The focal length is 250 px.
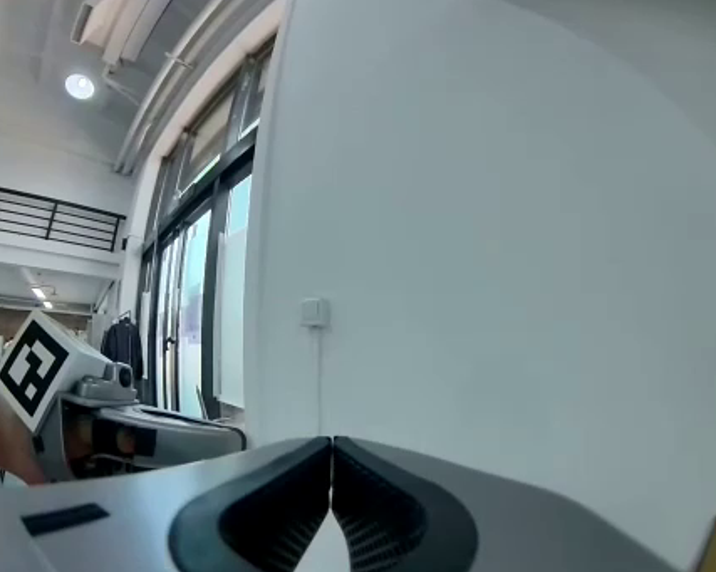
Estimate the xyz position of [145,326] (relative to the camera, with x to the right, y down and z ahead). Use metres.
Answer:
(-2.899, 0.482, 2.751)

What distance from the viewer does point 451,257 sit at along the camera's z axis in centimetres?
55.7

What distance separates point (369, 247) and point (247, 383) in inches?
25.87

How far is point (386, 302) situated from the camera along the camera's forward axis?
0.62 m

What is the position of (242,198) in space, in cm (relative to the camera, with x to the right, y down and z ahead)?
(-88.0, -69.2, 181.4)

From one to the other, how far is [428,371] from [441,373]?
0.100 ft

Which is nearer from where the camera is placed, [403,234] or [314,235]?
[403,234]

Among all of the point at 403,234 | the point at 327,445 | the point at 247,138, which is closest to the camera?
the point at 327,445

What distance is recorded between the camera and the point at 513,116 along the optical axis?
1.710 feet

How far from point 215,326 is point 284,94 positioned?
4.965ft

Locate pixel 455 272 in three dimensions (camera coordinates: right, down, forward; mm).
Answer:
(215, -32, 547)

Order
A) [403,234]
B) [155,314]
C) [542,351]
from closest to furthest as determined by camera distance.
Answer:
1. [542,351]
2. [403,234]
3. [155,314]

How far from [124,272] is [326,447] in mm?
4703

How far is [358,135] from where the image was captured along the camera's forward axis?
774mm

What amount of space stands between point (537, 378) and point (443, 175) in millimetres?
499

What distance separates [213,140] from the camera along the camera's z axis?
2.64 metres

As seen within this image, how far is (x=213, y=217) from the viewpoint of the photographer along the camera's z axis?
1.82 meters

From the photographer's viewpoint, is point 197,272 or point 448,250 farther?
point 197,272

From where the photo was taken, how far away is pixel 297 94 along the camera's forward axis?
3.367 feet

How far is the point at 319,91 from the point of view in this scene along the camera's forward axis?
0.94 meters

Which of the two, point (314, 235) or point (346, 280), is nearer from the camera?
point (346, 280)

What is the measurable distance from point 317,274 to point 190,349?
1781 mm

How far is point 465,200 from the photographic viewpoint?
561 mm
